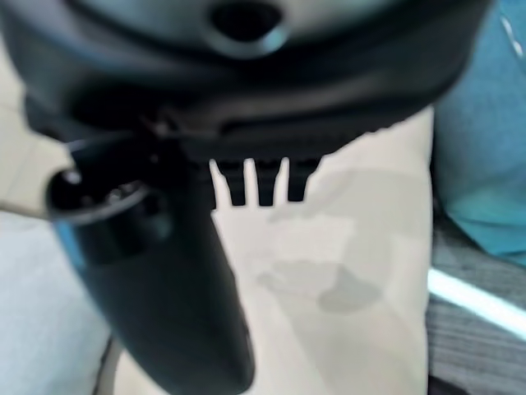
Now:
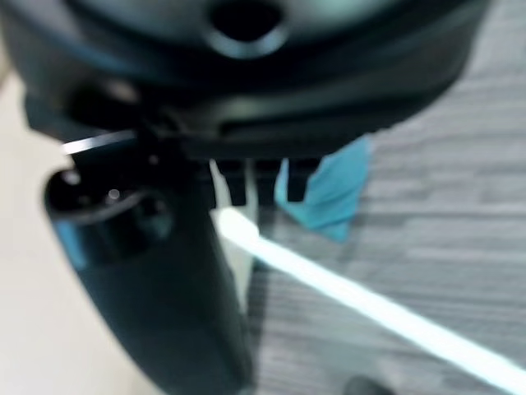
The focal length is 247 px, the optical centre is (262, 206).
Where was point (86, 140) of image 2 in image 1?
moved
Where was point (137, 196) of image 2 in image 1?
on the gripper
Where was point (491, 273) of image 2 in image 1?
out of view
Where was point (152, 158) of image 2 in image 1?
on the gripper
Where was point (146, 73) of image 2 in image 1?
on the gripper
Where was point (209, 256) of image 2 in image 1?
on the gripper
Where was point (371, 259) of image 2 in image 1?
out of view
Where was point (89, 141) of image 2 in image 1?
moved
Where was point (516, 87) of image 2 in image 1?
out of view
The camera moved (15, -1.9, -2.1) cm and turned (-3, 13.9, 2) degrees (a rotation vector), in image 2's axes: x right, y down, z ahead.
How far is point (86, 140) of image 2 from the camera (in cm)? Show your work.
Match in image 1: it moved, so can't triangulate
Estimated depth ~ 5.6 cm
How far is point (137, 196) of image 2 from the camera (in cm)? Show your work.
Match in image 1: it moves with the camera, so can't triangulate
Estimated depth ~ 5.7 cm
